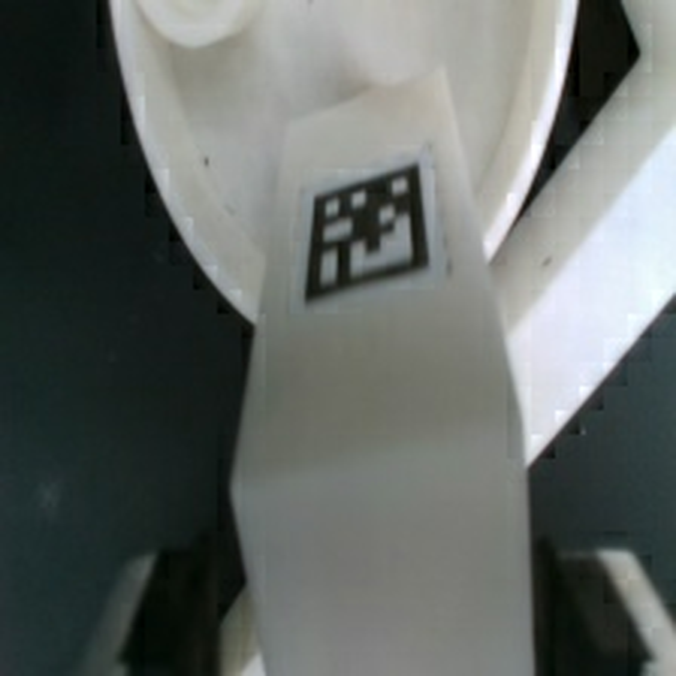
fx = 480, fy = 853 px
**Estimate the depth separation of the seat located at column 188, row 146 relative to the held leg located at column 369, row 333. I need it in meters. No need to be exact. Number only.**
0.06

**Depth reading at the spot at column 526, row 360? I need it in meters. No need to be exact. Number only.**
0.12

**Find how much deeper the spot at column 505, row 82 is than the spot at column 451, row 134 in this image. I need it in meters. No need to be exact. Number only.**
0.03

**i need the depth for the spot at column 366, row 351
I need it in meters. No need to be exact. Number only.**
0.06

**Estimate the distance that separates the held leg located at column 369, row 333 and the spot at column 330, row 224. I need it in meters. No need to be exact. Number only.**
0.02

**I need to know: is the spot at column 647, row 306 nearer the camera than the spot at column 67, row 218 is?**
Yes

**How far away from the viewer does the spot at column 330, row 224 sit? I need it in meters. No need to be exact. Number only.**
0.08

